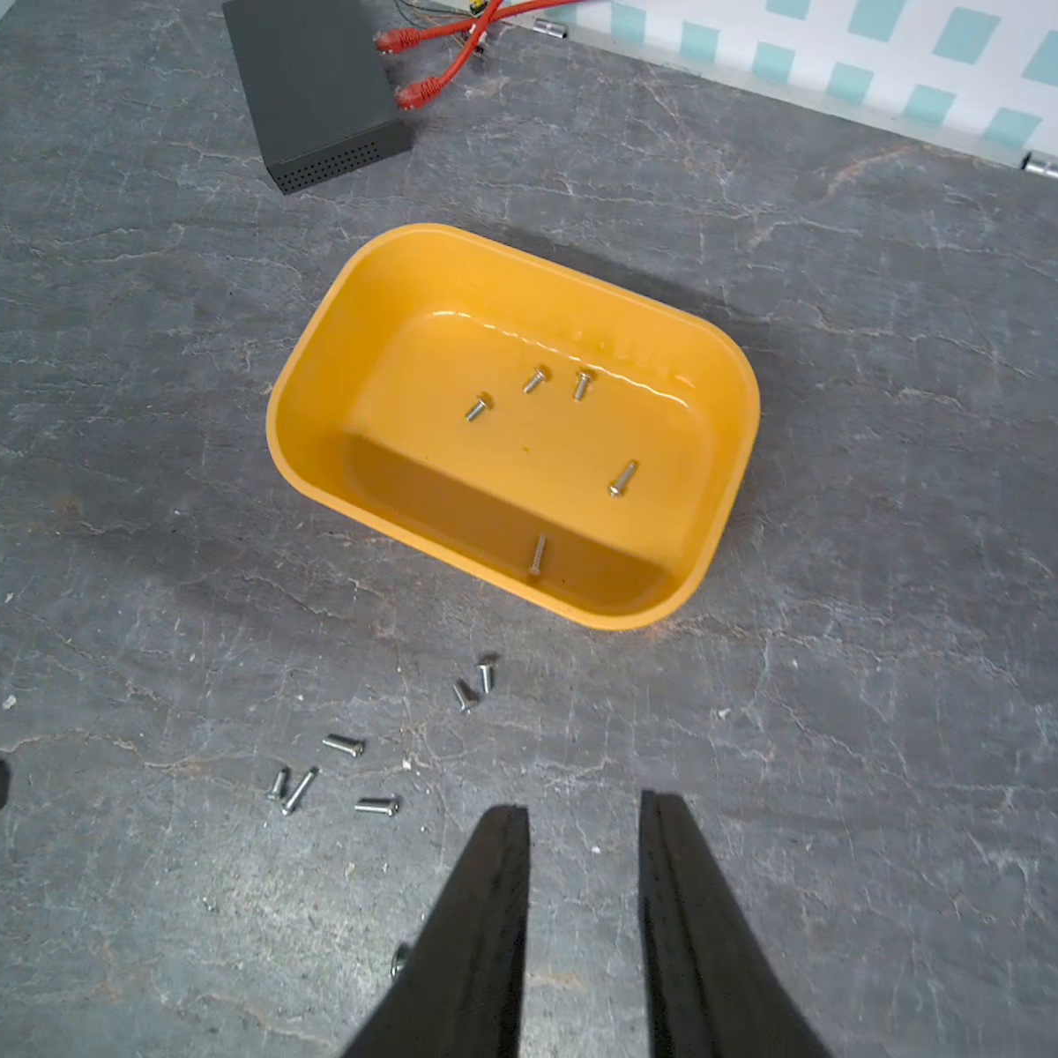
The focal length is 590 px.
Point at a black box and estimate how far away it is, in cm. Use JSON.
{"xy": [317, 90], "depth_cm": 43.2}
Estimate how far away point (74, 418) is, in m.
0.394
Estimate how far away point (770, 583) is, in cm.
34.7
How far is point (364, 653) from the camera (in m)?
0.344
